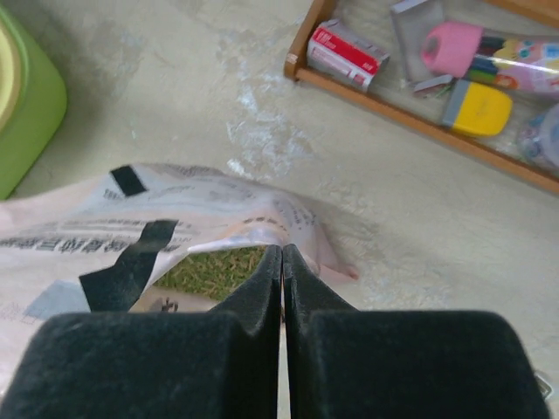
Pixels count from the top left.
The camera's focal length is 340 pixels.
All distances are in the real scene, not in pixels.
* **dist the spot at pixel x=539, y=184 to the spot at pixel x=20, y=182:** 22.0 inches
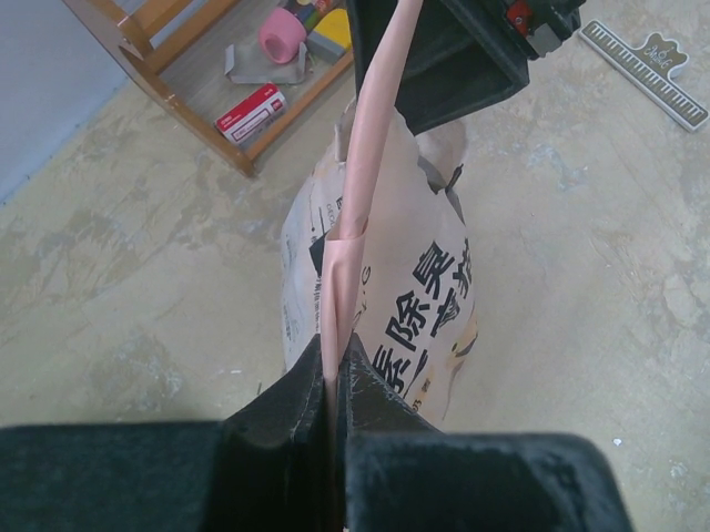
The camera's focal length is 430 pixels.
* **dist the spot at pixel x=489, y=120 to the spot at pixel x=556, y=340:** 8.7 inches
